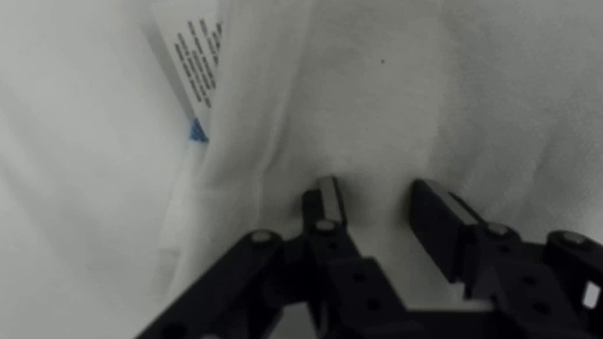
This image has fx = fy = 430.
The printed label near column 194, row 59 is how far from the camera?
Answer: about 16.2 centimetres
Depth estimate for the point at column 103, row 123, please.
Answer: about 17.5 centimetres
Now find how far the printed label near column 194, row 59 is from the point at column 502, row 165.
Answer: about 12.5 centimetres
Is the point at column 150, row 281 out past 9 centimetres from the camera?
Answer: yep
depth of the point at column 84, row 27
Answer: about 16.1 centimetres
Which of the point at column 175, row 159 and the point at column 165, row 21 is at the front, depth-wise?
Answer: the point at column 165, row 21
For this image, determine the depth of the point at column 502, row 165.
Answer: about 16.5 centimetres
